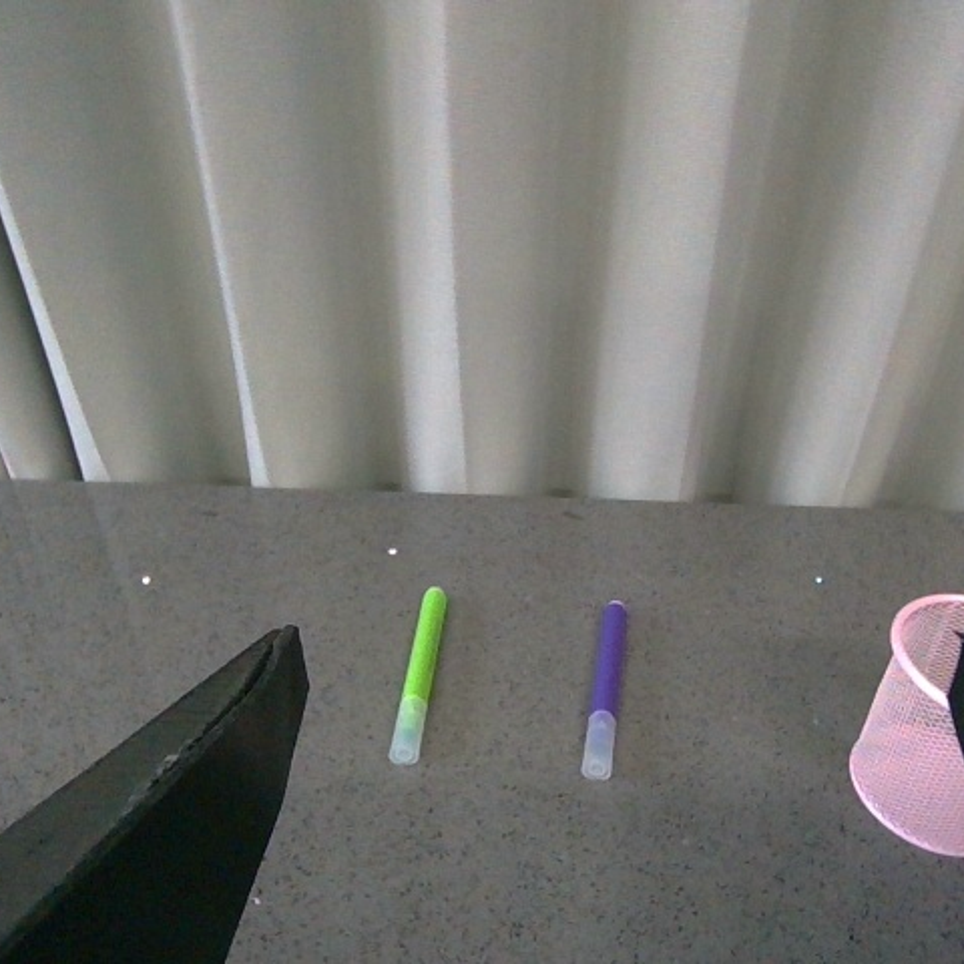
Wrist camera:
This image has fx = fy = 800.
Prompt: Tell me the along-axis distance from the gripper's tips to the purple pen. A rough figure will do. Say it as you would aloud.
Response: nine inches

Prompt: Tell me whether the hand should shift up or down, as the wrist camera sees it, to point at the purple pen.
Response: down

